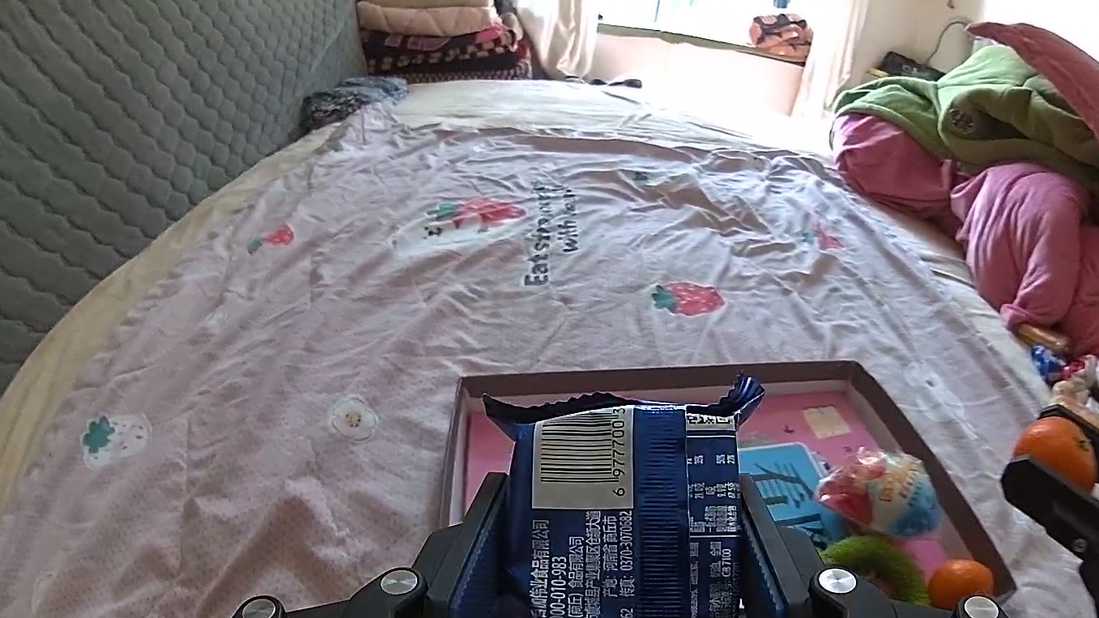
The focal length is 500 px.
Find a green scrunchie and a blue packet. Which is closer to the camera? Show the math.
Green scrunchie: pixel (872, 558), depth: about 23.7 cm
Blue packet: pixel (620, 529), depth: about 9.7 cm
Comparison: 9.7 < 23.7
Closer: blue packet
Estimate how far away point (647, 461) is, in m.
0.103
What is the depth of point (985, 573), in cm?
20.2
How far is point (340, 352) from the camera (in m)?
0.342
